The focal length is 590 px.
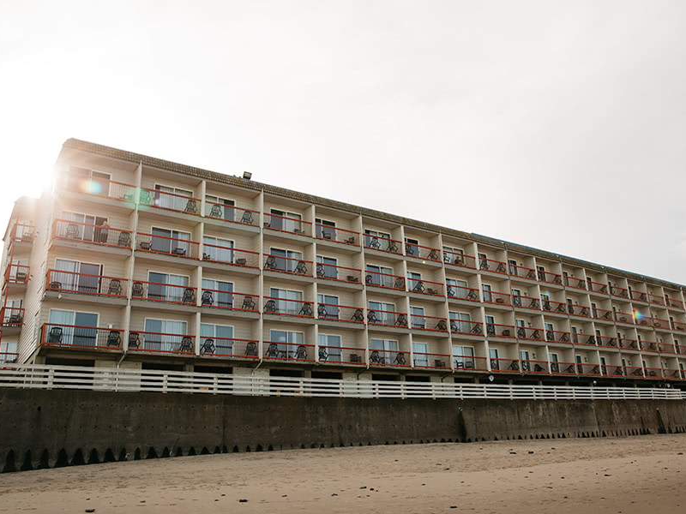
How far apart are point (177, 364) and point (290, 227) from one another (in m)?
10.5

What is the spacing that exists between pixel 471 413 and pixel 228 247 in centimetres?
1538

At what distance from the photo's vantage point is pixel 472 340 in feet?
130

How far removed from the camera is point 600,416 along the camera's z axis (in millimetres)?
34705

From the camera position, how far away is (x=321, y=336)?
34.1 metres

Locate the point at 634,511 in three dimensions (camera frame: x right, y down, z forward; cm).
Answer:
(430, 376, 843)

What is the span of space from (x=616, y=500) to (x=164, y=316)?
24.0 metres

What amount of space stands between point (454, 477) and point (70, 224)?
21873mm

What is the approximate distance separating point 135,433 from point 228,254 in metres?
13.2

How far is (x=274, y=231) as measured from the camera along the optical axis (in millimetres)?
33118

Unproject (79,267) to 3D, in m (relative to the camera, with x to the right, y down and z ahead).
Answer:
(-12.31, 0.51, 28.34)

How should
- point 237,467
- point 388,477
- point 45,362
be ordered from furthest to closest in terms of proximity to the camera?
point 45,362
point 237,467
point 388,477

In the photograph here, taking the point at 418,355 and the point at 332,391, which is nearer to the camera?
the point at 332,391

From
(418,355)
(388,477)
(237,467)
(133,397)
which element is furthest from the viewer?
(418,355)

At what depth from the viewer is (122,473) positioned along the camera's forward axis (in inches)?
644

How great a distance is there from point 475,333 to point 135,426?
24.9 meters

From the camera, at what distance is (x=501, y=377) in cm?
4060

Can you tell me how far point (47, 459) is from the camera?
18.7 metres

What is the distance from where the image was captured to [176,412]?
21.6 m

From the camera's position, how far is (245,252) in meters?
31.8

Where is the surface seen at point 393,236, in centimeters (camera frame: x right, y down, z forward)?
(339, -135, 3930)

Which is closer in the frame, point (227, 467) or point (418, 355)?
point (227, 467)
